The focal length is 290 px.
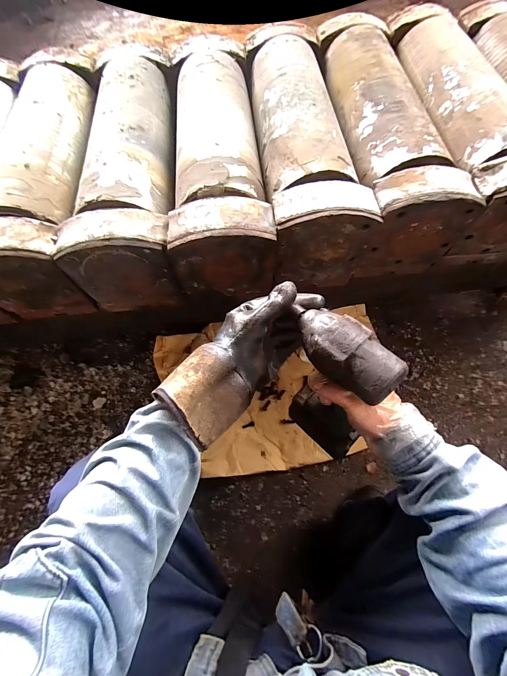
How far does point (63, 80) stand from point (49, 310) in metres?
0.490

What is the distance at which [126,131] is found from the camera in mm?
503

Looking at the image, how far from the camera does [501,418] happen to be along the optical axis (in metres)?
0.788

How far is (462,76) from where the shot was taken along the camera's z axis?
0.526 metres

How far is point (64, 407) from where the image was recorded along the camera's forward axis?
805 millimetres

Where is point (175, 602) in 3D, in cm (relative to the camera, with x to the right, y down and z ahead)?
(-9.1, 30.9, 33.4)

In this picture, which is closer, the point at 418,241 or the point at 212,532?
the point at 418,241

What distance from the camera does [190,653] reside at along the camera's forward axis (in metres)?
0.324

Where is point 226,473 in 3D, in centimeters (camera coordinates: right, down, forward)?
(-6.6, 33.1, 70.0)

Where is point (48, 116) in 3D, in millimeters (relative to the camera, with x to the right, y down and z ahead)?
(-388, -419, 542)

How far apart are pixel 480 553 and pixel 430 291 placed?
0.781 meters

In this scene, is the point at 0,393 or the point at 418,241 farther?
the point at 0,393

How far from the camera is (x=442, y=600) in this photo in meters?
0.298

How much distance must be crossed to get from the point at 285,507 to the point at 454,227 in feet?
2.274

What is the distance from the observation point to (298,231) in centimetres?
42.1

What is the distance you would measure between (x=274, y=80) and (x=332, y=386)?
602mm

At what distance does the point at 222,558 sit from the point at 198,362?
616 mm

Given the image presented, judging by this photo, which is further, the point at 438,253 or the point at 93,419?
the point at 93,419

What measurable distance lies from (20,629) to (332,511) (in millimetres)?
670

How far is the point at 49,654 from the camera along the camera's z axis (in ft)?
0.576

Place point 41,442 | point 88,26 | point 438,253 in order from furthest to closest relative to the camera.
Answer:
point 88,26 > point 41,442 > point 438,253

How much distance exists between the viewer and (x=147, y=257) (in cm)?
44.1

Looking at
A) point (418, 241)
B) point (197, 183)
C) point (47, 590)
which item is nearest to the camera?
point (47, 590)
